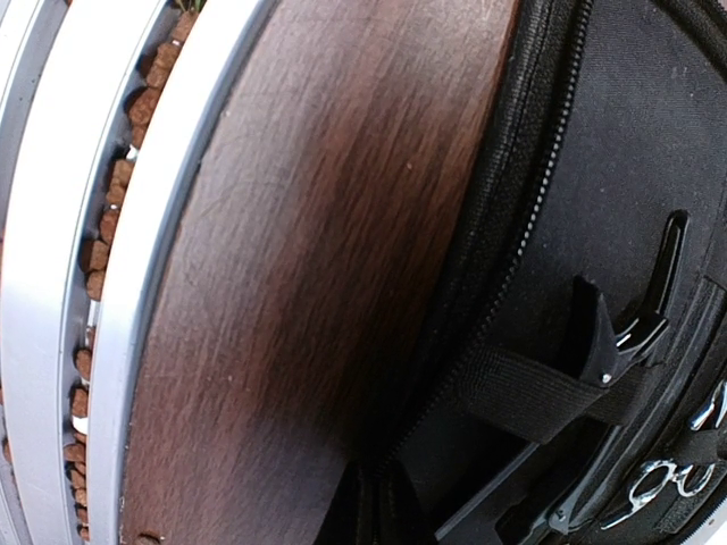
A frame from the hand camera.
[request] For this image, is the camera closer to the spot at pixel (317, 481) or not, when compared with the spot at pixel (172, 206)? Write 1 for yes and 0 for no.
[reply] 0
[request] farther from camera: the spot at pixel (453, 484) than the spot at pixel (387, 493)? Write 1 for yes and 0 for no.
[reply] 1
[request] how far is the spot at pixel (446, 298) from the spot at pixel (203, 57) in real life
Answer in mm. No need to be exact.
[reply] Just about 69mm.
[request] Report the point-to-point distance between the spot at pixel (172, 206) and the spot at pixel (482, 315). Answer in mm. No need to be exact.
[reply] Estimated: 68mm.
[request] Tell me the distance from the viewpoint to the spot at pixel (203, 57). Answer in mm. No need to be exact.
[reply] 60mm from the camera.
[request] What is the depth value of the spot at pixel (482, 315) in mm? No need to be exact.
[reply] Looks like 80mm.
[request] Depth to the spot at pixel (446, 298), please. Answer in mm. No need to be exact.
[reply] The spot at pixel (446, 298) sits about 81mm away.
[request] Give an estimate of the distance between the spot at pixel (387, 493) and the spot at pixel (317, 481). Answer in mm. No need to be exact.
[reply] Somewhere around 30mm.
